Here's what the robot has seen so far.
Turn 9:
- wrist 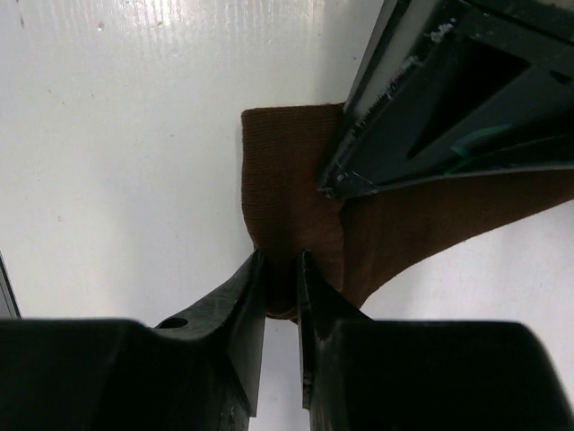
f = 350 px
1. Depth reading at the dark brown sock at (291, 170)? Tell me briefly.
Approximately 13.6 cm.
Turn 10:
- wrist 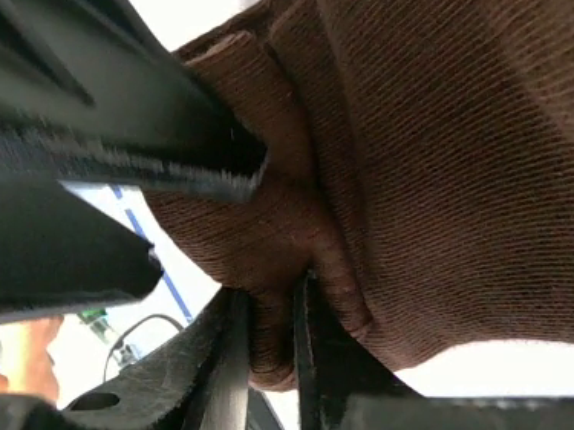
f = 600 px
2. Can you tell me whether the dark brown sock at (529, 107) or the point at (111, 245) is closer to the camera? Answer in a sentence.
The dark brown sock at (529, 107) is nearer the lens.
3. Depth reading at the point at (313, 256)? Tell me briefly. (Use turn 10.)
Somewhere near 12.8 cm.
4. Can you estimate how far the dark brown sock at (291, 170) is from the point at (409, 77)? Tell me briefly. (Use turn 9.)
Around 6.0 cm.
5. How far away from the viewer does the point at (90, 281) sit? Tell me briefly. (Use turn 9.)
Maybe 16.4 cm.
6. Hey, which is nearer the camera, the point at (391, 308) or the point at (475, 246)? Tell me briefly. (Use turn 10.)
the point at (475, 246)
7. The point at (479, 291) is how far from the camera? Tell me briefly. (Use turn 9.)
About 18.4 cm from the camera.
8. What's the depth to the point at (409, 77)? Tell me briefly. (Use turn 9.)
About 8.8 cm from the camera.
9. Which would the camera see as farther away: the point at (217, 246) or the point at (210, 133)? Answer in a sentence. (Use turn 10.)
It would be the point at (217, 246).
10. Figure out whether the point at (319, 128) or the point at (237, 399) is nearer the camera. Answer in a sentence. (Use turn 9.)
The nearer one is the point at (237, 399).
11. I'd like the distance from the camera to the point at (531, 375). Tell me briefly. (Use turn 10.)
Close to 12.3 cm.
